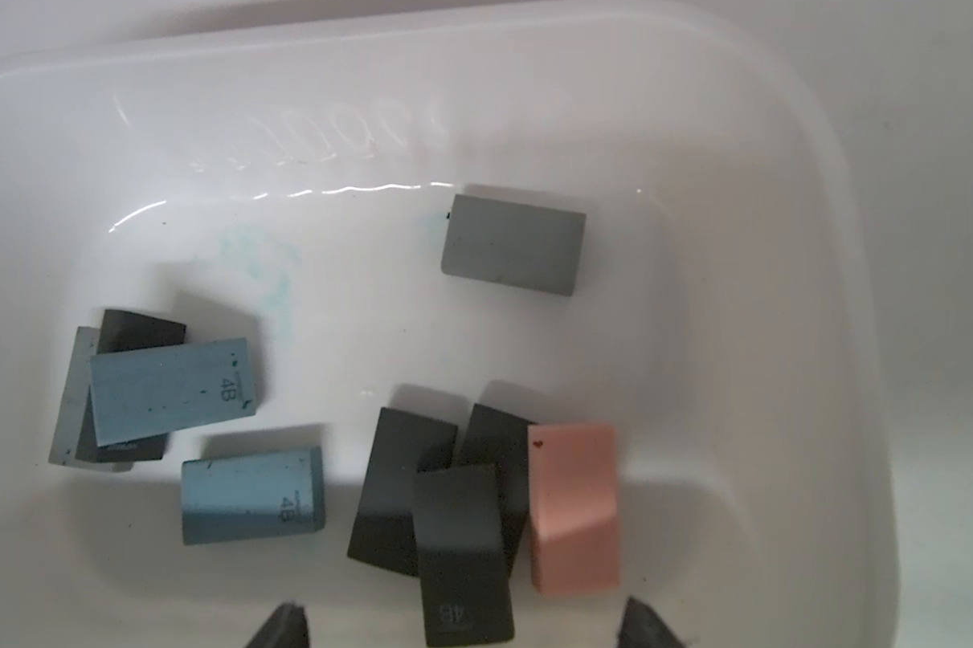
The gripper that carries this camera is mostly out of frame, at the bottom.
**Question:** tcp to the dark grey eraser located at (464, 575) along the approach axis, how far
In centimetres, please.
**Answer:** 4.8 centimetres

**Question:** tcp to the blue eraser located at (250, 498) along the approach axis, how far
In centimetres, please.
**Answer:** 7.0 centimetres

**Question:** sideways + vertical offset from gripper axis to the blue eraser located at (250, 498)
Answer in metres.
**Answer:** left: 0.068 metres, down: 0.037 metres

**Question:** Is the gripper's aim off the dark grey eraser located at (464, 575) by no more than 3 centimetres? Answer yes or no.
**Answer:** no

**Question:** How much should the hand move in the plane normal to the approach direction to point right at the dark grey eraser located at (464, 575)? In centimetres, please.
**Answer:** right: 0.1 centimetres, down: 4.4 centimetres

